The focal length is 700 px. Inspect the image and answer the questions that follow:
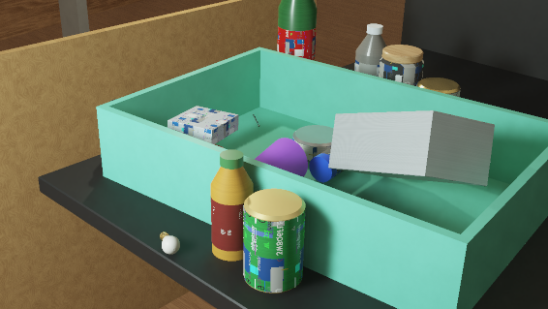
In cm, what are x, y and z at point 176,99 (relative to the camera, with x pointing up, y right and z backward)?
(9.4, -16.5, -118.4)

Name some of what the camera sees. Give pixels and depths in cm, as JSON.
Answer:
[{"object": "bottle", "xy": [229, 205], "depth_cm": 87.4}, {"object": "bulb", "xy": [169, 243], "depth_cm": 90.8}, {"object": "can", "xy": [274, 240], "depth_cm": 81.2}]

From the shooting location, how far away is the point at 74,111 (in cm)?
149.8

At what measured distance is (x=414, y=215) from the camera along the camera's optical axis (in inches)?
40.07

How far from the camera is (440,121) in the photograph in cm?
89.2

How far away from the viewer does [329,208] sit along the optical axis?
0.841 meters

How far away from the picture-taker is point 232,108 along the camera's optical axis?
131.6cm

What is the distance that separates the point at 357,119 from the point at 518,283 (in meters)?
0.317

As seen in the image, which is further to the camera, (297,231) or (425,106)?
(425,106)

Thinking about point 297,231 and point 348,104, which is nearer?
point 297,231

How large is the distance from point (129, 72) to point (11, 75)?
283 millimetres

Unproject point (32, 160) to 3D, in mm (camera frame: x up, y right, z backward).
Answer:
(-12, -507, -1459)

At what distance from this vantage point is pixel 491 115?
3.577ft

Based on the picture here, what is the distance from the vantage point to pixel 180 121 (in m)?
1.063

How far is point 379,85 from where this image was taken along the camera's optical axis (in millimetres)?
1198

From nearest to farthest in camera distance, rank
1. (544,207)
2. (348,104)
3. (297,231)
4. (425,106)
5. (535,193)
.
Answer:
(297,231) → (535,193) → (544,207) → (425,106) → (348,104)

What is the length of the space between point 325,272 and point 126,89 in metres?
0.860

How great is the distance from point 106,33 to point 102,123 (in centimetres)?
48.7
